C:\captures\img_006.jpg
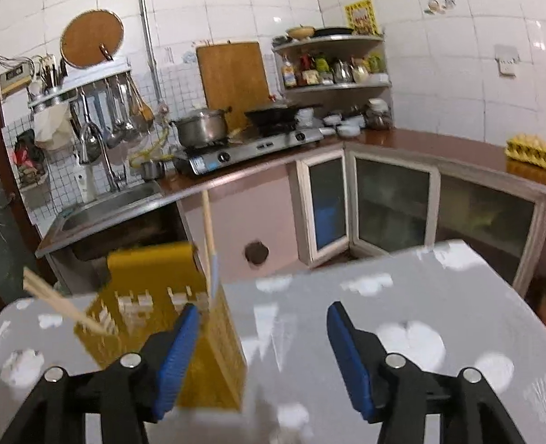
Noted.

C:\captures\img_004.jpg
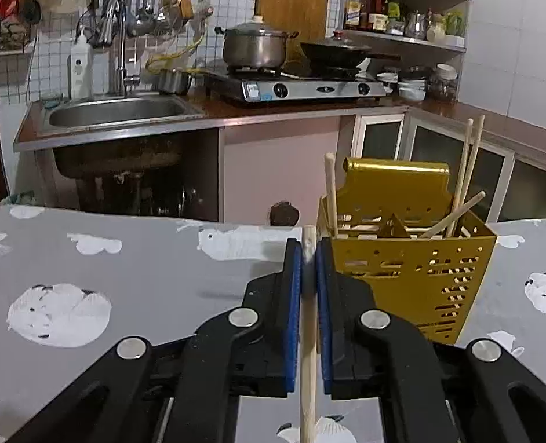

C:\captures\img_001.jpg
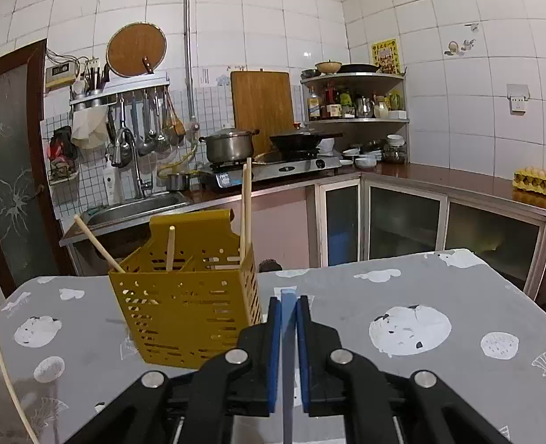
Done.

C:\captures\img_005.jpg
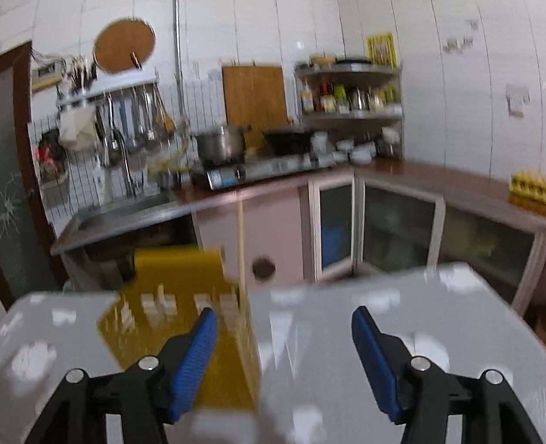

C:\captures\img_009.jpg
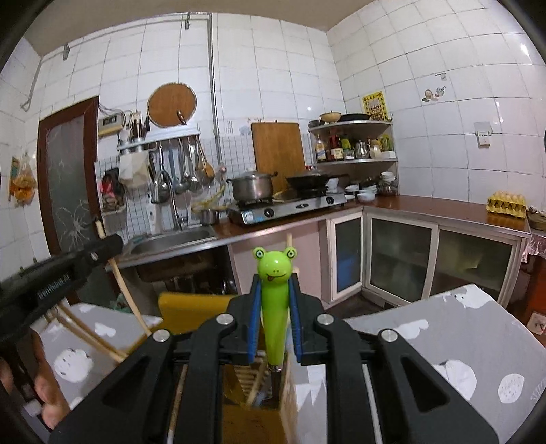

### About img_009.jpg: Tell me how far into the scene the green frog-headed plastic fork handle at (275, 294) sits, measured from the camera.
Around 0.4 feet

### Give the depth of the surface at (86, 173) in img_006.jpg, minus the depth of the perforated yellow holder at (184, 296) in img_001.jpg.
3.1 feet

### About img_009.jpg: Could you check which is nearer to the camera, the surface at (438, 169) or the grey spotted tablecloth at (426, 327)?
The grey spotted tablecloth at (426, 327)

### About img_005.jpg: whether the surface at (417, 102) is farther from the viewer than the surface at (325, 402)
Yes

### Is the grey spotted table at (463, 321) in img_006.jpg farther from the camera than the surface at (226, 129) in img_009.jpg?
No

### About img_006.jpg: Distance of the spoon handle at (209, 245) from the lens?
Around 0.8 feet

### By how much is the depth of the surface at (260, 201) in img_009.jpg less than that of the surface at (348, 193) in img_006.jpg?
0.9 feet

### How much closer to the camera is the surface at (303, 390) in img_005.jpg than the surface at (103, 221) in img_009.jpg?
2.9 feet

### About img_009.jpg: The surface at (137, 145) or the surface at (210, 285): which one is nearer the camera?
The surface at (137, 145)

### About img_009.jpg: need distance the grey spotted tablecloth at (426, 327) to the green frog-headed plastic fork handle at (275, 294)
Around 1.0 feet

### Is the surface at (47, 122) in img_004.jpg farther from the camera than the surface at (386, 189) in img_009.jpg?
No

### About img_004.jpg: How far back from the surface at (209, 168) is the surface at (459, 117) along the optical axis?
Around 0.7 feet

